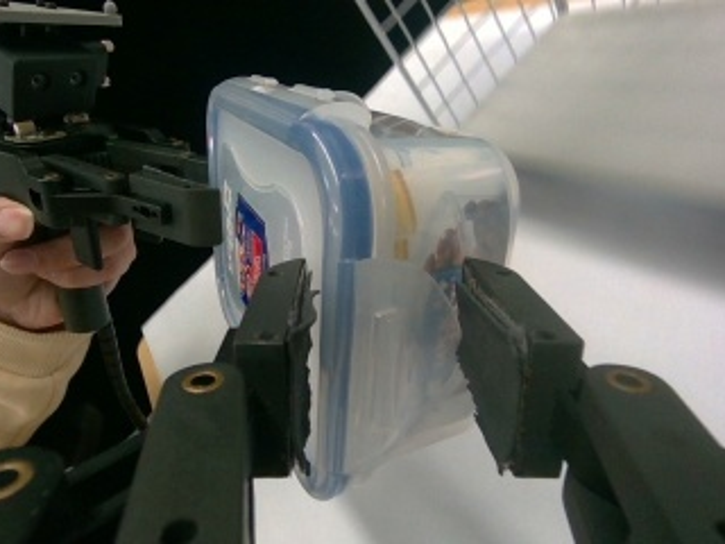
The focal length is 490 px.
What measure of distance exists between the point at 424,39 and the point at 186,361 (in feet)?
1.390

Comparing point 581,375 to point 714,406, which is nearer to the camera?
point 581,375

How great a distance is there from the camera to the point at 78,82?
9.34 inches

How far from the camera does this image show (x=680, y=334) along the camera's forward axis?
0.726ft

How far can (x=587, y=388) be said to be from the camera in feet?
0.235

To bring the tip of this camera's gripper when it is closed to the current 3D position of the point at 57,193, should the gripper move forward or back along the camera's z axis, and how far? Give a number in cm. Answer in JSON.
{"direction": "forward", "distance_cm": 7.7}

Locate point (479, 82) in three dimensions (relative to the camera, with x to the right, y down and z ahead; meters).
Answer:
(0.100, -0.163, 0.427)

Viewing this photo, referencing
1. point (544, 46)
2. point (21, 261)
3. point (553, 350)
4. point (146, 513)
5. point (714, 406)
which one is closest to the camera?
point (146, 513)

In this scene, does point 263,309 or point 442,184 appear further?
point 442,184

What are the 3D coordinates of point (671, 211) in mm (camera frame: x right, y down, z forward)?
(159, -31, 259)

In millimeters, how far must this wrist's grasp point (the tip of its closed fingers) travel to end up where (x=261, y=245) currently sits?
73

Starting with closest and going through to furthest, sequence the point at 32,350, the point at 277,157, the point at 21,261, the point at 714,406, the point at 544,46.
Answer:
1. the point at 277,157
2. the point at 714,406
3. the point at 21,261
4. the point at 32,350
5. the point at 544,46

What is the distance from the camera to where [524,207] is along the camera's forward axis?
1.050ft

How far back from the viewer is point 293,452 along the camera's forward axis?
0.083 meters

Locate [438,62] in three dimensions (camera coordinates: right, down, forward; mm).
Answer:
(74, -206, 485)

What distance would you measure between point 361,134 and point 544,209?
0.766 ft

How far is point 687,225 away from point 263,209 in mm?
211

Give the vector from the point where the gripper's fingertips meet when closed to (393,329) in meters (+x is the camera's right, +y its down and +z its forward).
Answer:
(0.002, 0.006, -0.004)

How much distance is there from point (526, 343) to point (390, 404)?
0.052 metres

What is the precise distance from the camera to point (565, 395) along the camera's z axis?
0.074 metres

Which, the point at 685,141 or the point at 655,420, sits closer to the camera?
the point at 655,420

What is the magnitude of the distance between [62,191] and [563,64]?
1.114 ft

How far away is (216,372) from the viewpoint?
2.78 inches

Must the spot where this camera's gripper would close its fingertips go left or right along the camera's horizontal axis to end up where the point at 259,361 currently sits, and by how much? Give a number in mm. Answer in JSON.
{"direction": "left", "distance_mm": 20}

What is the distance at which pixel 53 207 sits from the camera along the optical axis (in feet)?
0.618

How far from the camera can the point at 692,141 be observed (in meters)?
0.260

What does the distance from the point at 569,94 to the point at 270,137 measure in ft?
0.883
